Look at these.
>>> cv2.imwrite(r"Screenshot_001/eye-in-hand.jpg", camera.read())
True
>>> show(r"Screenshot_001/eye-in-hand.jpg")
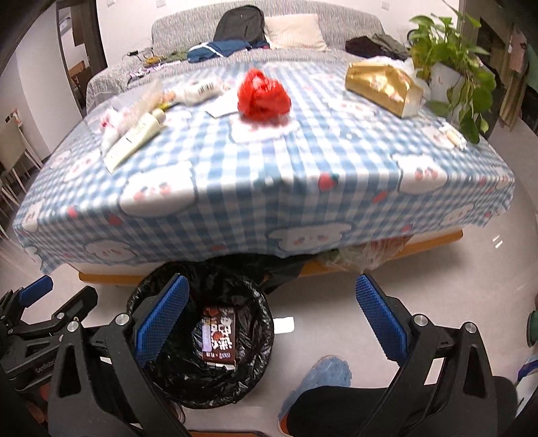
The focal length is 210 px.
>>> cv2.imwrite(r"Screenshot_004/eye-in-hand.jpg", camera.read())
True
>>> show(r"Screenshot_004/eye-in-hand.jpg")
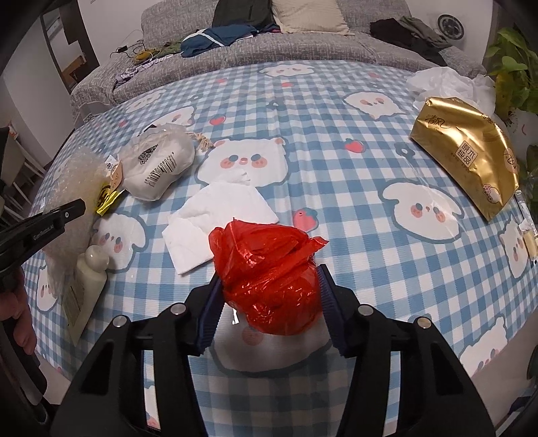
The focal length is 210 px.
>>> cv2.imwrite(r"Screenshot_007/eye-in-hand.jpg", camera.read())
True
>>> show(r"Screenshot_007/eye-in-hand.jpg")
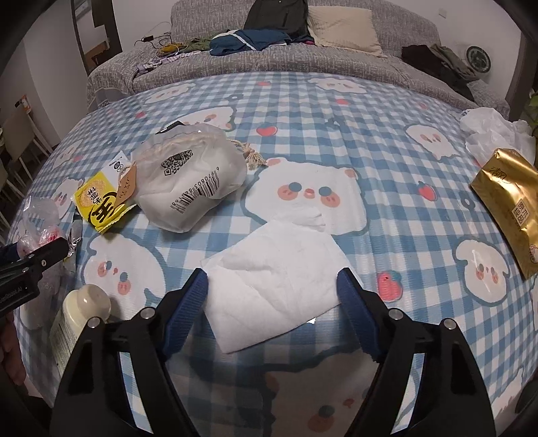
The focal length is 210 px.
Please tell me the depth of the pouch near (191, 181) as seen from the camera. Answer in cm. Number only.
12.5
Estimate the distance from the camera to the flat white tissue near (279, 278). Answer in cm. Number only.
12.1
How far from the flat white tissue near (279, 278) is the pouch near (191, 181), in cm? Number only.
8.2
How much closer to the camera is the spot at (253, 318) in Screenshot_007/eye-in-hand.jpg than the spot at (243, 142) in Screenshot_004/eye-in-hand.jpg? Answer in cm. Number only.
11.8
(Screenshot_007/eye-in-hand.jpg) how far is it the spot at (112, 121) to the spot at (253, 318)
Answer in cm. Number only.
43.3
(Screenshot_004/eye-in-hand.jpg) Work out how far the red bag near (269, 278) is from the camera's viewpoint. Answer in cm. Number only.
9.0
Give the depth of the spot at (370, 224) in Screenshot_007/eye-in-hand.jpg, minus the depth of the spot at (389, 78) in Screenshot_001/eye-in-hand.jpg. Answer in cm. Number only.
-14.6
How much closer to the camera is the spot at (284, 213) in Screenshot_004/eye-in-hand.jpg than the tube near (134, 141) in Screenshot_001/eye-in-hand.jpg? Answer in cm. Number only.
6.3
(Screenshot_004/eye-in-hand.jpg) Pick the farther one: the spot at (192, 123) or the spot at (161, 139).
spot at (192, 123)
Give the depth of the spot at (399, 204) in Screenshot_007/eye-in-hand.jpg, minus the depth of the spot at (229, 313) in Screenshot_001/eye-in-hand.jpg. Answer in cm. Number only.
-33.6
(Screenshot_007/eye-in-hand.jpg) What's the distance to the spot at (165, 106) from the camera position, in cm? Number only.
28.0
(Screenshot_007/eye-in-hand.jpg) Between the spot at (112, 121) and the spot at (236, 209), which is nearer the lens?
spot at (236, 209)
